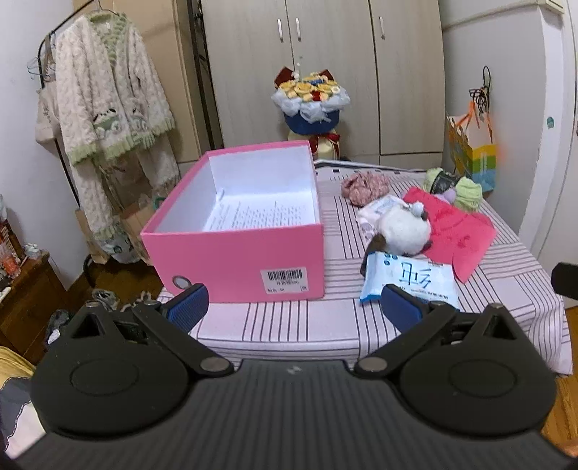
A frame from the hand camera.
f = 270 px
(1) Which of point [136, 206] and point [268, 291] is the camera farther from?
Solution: Point [136, 206]
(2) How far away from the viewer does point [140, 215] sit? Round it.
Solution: 1.08 m
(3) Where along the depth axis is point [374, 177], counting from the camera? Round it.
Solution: 0.51 m
